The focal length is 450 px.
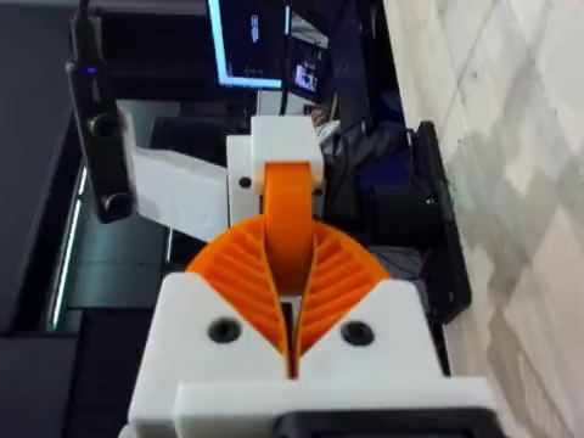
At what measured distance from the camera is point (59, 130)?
203.7 centimetres

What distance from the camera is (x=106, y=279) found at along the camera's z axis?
2.83 meters

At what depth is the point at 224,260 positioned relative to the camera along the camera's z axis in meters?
0.14

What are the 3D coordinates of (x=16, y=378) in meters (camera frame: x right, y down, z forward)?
(-0.891, 0.518, 1.415)

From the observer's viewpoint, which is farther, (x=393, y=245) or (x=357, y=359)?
(x=393, y=245)

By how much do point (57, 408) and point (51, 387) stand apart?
0.228 feet

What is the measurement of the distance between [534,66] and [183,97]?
270.8 cm

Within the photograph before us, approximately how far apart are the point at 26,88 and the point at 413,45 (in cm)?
214.8

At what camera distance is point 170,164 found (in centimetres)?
30.6

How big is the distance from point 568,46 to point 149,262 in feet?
9.54

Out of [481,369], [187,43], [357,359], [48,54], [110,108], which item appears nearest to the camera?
[357,359]

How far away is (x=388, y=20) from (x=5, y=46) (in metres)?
2.26

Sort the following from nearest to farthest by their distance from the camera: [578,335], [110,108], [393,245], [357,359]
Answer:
[357,359], [578,335], [110,108], [393,245]

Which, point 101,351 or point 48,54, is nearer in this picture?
point 101,351

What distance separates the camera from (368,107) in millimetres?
843

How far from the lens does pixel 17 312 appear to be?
1638 mm

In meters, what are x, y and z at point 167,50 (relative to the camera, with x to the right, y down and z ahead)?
(-0.776, -1.049, 2.727)

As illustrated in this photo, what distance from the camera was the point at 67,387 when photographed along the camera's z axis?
1416 millimetres

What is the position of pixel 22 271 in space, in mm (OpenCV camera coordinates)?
(-1048, 206, 1698)

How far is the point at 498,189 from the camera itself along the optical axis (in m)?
0.34

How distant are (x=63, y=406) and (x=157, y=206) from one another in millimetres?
1353

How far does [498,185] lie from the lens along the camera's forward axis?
0.34 metres

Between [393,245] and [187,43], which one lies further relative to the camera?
[187,43]
